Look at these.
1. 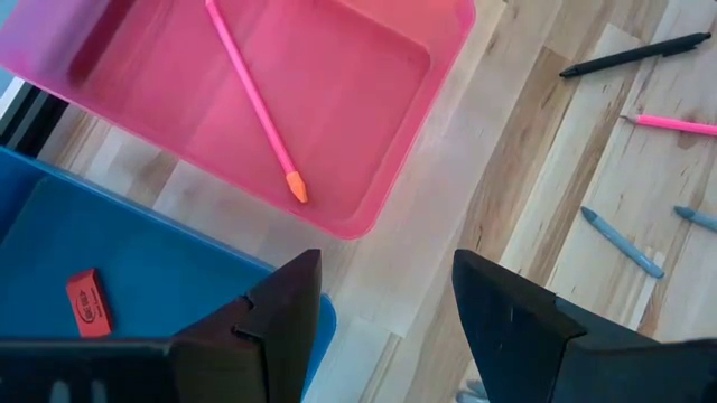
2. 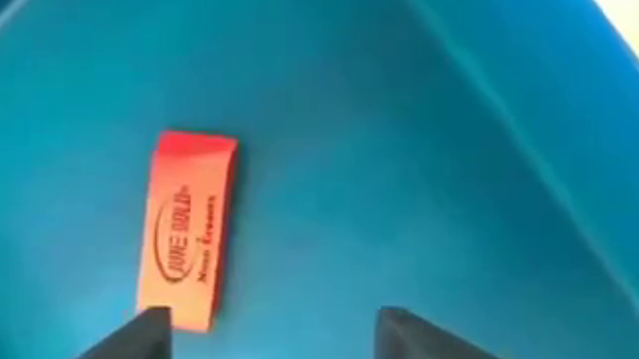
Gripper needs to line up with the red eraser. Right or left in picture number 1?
left
